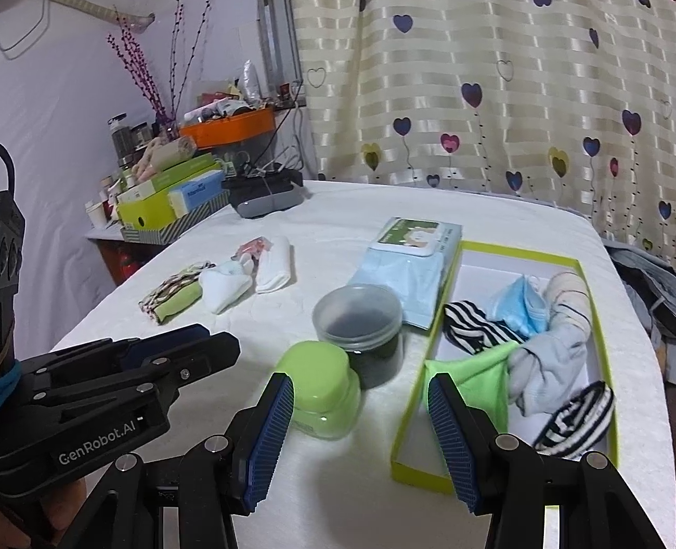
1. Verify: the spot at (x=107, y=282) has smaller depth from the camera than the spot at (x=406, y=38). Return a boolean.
False
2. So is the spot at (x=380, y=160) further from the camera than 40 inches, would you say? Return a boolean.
False
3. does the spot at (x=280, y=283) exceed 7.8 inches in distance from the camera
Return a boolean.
True
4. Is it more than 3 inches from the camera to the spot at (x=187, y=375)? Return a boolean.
True
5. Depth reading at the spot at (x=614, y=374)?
7.8 inches
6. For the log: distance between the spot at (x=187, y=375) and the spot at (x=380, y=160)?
29.1 inches
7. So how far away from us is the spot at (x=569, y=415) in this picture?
6.5 inches
